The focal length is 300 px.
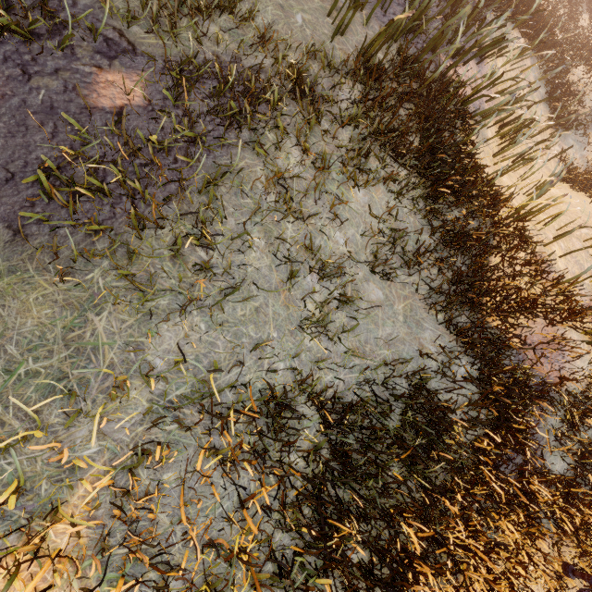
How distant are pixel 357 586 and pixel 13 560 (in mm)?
3063

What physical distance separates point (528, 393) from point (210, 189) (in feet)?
19.8

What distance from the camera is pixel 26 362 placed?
230cm

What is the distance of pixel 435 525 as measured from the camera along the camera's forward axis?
14.0 feet

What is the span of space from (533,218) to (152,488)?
31.0 feet

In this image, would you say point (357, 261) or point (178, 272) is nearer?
point (178, 272)

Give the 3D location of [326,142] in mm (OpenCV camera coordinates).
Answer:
(472, -2333, 4512)

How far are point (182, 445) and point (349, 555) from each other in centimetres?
219

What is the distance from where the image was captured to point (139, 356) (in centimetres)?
267

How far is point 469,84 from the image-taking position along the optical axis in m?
7.46

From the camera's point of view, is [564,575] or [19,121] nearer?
[19,121]

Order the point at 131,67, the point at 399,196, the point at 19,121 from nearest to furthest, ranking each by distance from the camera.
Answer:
the point at 19,121 → the point at 131,67 → the point at 399,196

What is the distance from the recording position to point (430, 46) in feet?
18.2

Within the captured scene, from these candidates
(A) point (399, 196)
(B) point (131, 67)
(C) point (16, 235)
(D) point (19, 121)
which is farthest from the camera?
(A) point (399, 196)

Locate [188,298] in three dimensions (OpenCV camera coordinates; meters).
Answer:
(-1.03, 0.02, 2.84)

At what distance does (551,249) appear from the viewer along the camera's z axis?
7.12m

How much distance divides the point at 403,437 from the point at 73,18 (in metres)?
6.69

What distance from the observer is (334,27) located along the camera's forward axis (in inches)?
211

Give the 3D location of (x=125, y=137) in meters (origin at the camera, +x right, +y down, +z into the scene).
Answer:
(-1.71, -1.59, 2.96)

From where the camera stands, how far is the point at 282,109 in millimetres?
4145

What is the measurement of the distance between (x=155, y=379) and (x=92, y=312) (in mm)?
806

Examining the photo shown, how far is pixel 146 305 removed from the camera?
9.22 ft
